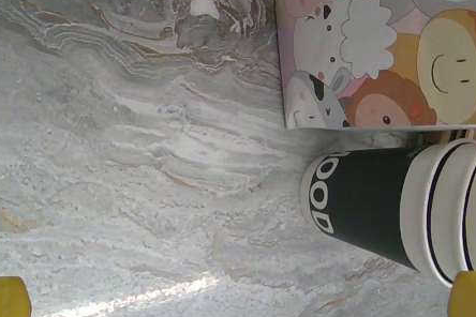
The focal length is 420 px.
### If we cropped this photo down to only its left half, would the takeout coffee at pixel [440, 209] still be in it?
No.

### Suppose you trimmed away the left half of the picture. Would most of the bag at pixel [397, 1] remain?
Yes.

